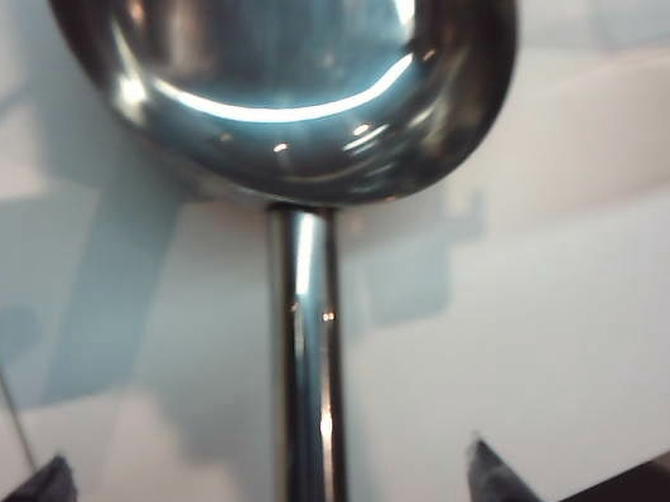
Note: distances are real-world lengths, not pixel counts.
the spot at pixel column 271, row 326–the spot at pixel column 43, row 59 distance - 10.8 centimeters.
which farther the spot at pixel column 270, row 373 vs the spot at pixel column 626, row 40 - The spot at pixel column 626, row 40.
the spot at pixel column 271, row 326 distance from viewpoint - 20.1 centimeters.
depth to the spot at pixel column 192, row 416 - 19.8 centimeters.
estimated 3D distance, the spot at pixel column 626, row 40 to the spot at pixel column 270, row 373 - 19.8 centimeters.
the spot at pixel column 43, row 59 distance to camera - 15.9 centimeters.
